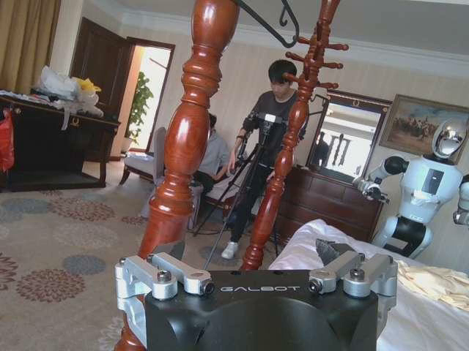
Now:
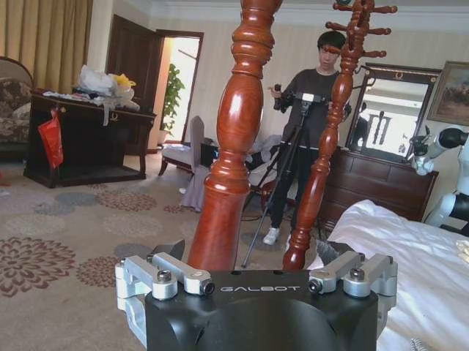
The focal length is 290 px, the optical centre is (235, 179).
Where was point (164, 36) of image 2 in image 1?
[135, 44]
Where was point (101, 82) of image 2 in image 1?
[63, 85]
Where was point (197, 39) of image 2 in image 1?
[168, 50]
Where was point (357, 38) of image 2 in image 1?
[312, 70]
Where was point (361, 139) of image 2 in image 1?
[321, 159]
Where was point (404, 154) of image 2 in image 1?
[357, 176]
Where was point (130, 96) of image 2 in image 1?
[94, 102]
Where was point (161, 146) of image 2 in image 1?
[125, 154]
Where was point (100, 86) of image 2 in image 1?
[61, 89]
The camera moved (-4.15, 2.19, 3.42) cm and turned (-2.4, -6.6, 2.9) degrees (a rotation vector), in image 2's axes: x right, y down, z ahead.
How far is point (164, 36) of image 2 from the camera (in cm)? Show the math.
Match in image 1: (135, 44)
Lens distortion: small
Corrected for the turn = (135, 44) rotated by (2.4, 6.6, -2.9) degrees = (163, 38)
Shift in y = 38 − 36 = 2 px, too small to triangulate
Depth ≈ 463.5 cm
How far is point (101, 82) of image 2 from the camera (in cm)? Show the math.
Match in image 1: (63, 85)
Lens distortion: small
Corrected for the turn = (63, 85) rotated by (2.4, 6.6, -2.9) degrees = (99, 85)
Shift in y = 85 − 82 = 3 px, too small to triangulate
Depth ≈ 285.0 cm
